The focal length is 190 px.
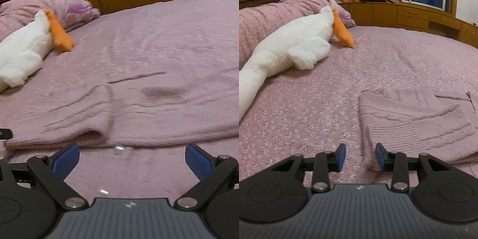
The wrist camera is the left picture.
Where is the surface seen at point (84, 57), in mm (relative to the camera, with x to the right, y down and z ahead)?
(-122, -212, 628)

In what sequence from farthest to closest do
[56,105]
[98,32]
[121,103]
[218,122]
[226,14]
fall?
[98,32] > [226,14] > [56,105] > [121,103] > [218,122]

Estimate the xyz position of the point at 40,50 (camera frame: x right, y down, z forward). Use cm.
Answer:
(-34.5, -28.5, 73.0)

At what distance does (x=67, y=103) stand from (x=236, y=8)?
859mm

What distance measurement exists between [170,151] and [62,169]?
0.499 ft

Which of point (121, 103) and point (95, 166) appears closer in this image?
point (95, 166)

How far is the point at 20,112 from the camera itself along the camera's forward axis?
1.456 feet

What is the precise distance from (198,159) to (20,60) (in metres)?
0.693

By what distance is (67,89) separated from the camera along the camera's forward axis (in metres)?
0.446

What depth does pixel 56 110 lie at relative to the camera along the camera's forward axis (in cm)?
36.5

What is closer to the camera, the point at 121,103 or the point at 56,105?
the point at 121,103

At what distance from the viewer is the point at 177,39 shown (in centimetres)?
51.3

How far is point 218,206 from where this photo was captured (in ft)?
0.170

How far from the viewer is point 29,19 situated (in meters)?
0.885

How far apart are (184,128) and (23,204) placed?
0.213 meters

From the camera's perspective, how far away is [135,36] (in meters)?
0.634

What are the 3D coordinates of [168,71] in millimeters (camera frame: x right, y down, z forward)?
(102, -99, 376)

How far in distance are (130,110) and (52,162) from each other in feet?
0.704

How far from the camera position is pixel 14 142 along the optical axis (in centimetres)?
30.4

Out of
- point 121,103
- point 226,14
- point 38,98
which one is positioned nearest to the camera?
point 121,103

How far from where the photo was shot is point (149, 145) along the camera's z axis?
0.779ft

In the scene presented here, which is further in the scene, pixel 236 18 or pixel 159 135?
pixel 236 18

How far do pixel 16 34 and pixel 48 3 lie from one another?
18.36 inches
